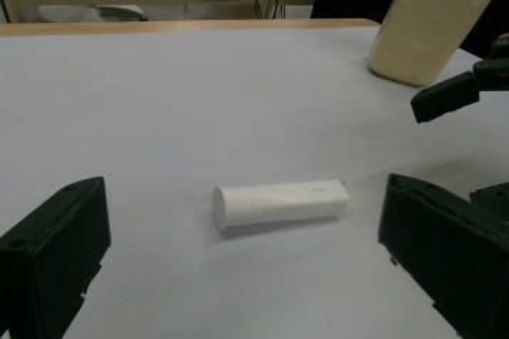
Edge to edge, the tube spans 2.4 centimeters.
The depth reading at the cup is 35.0 centimeters.
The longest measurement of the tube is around 9.2 centimeters.
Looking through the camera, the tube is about 19.3 centimeters away.
